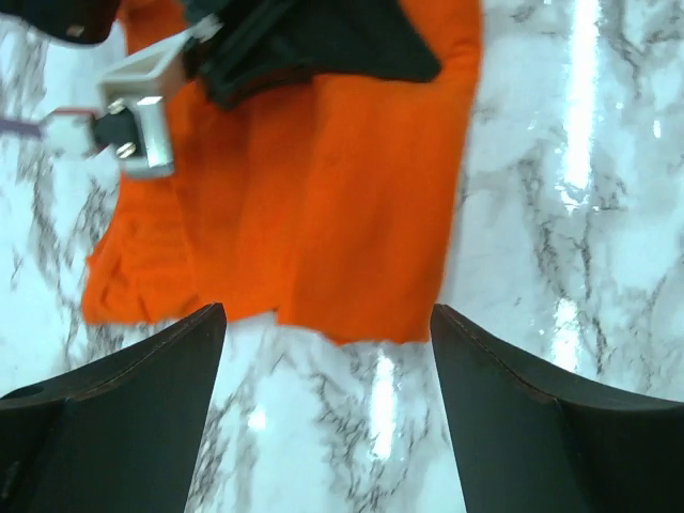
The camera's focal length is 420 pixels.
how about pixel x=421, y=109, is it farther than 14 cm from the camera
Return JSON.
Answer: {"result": true}
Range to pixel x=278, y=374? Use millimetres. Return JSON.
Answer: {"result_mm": 273}
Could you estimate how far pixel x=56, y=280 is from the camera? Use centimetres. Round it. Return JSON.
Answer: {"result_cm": 32}
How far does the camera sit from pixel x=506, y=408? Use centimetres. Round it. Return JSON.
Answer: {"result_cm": 8}
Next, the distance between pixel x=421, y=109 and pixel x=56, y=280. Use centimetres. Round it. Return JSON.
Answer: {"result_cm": 30}
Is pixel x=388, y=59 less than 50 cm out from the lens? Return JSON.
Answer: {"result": true}
